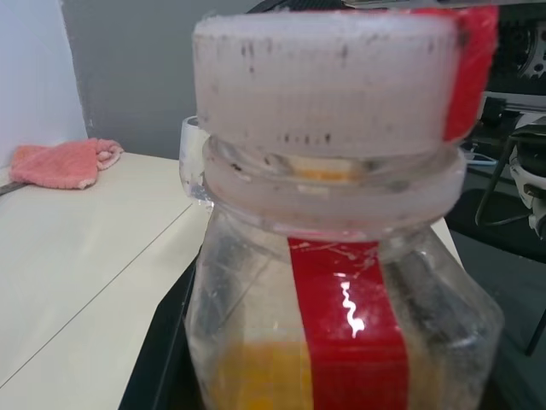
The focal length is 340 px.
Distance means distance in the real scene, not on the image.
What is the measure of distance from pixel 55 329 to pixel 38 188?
0.337 m

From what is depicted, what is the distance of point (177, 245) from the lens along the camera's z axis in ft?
1.379

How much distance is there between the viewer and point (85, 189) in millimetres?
548

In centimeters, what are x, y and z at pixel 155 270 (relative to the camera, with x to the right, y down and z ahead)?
(-13.1, 7.2, 37.5)

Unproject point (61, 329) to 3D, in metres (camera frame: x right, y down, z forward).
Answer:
(-0.187, 0.109, 0.294)

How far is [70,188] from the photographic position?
54.2 cm

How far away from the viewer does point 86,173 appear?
56.1 cm

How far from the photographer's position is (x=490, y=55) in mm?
65

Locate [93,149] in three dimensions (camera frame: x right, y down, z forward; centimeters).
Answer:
(-33.1, -10.4, 61.5)

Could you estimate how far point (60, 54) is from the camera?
2.205 ft

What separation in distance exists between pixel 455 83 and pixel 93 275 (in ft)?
1.274

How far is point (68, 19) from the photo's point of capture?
2.189ft

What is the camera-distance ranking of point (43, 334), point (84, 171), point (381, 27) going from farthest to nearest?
point (84, 171) → point (43, 334) → point (381, 27)

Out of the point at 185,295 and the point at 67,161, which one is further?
the point at 67,161

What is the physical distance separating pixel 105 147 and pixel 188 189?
416 mm

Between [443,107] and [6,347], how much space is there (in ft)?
1.170

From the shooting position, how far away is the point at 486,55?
63 millimetres

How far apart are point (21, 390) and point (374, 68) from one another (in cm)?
31.7

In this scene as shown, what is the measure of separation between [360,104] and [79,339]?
1.054 ft

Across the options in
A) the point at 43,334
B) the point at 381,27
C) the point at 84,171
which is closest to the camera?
the point at 381,27

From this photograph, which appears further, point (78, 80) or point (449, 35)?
point (78, 80)

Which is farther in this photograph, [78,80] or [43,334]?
[78,80]

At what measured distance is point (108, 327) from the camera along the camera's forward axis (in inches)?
11.83
